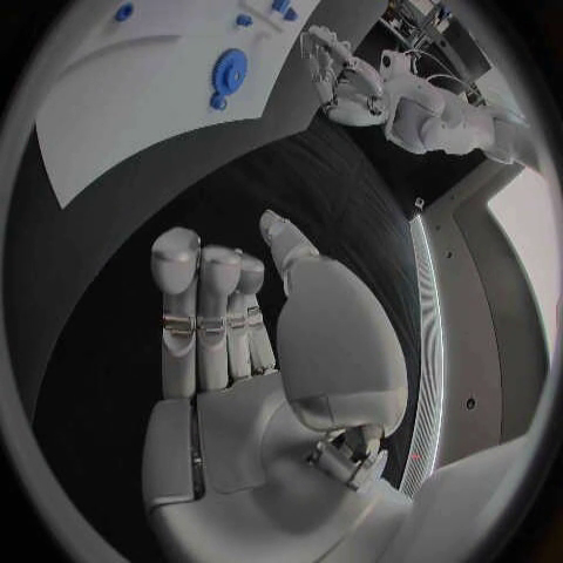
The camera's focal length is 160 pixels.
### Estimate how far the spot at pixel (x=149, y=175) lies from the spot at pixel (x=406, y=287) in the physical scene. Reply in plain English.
My estimate is 199.1 centimetres.

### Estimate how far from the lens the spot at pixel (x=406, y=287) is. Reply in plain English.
The depth is 135.7 centimetres.

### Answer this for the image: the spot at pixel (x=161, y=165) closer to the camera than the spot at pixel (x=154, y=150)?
No.

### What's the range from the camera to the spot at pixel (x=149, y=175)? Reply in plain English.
I'd estimate 16.9 centimetres.

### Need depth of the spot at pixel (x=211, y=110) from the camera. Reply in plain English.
17.9 centimetres from the camera.

